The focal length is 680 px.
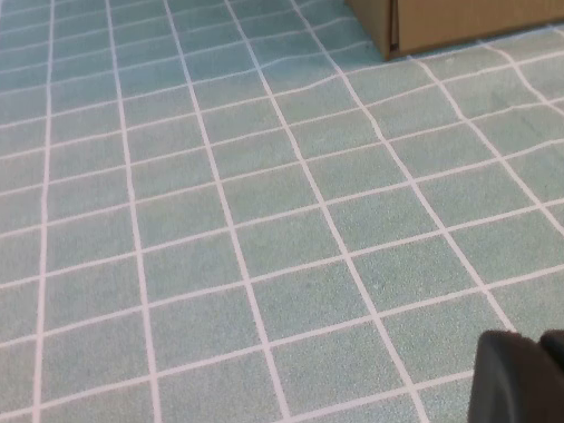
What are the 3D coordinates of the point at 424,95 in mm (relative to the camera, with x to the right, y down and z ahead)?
(79, -65, 384)

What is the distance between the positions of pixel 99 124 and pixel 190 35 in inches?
4.55

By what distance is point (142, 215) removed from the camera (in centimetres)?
33.6

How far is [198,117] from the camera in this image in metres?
0.400

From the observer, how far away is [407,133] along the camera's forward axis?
0.359 m

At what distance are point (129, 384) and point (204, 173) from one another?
0.133 meters

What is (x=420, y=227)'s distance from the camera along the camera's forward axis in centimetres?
30.3

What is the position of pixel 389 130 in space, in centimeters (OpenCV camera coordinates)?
(5.7, -4.3, 36.2)

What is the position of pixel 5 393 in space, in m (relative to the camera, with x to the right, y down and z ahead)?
(-0.107, 0.071, 0.262)

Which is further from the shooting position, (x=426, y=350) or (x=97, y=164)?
(x=97, y=164)

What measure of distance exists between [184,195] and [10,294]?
94 mm

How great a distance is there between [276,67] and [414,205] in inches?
6.32

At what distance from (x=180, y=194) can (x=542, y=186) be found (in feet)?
0.569

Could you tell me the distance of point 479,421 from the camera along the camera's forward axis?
11.2cm

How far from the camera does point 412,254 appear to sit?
29.1 cm

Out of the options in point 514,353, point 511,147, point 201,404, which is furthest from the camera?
point 511,147

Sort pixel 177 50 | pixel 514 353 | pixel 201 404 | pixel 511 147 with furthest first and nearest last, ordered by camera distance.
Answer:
pixel 177 50, pixel 511 147, pixel 201 404, pixel 514 353

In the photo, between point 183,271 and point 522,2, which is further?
point 522,2

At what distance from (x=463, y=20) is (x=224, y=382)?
0.266 metres

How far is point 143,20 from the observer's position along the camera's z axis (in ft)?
1.707

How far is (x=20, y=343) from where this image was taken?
0.281 m

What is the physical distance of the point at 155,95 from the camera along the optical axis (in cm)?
42.7
